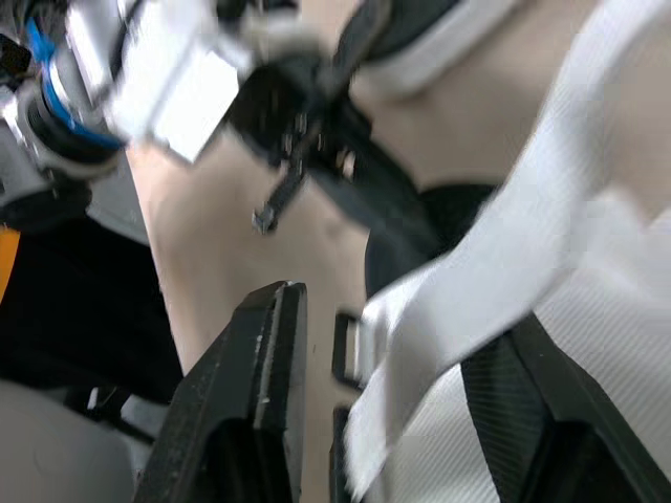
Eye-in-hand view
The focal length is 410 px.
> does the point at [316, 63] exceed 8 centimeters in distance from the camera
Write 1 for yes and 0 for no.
1
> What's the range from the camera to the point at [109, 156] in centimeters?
Estimated at 26.4 centimeters.
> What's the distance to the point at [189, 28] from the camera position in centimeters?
Roughly 11.3 centimeters.
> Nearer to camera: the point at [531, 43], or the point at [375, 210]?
The point at [375, 210], it seems.
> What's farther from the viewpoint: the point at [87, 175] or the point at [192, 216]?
It would be the point at [192, 216].
